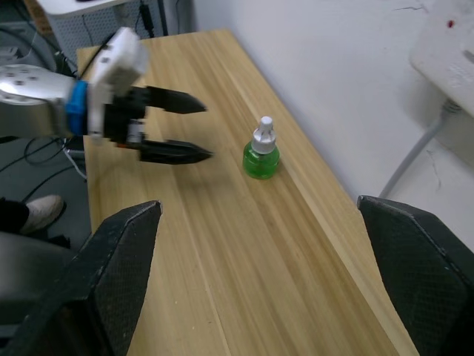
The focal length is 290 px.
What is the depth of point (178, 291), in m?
0.291
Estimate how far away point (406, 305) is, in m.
0.077
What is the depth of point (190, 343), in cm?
26.3
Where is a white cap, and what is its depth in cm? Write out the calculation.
Position in the image: (264, 140)
Endpoints: (262, 154), (265, 117)
Size in the image = sqrt((265 - 262)^2 + (154 - 117)^2) = 37 px
Actual size ≈ 4.5 cm
Distance from the camera = focal length * actual size / size in the image = 290 * 4.5 / 37 = 35.3 cm
